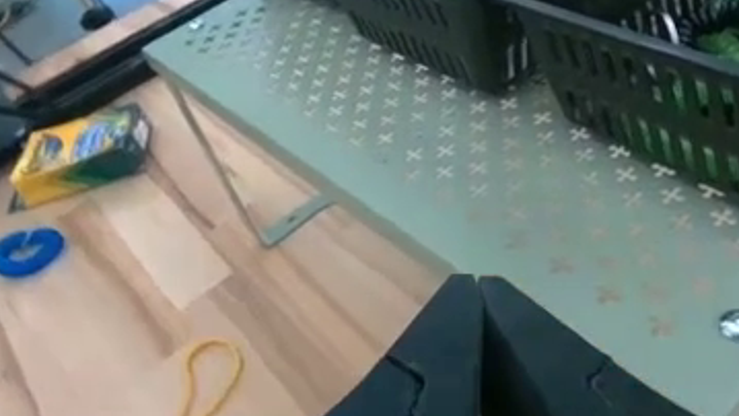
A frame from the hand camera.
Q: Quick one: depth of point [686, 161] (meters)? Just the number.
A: 0.179
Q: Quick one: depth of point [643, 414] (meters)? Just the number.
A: 0.061
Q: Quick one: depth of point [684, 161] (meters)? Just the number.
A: 0.180
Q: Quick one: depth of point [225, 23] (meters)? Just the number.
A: 0.355
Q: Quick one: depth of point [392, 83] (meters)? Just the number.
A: 0.269
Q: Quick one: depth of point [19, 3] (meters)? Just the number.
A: 3.498
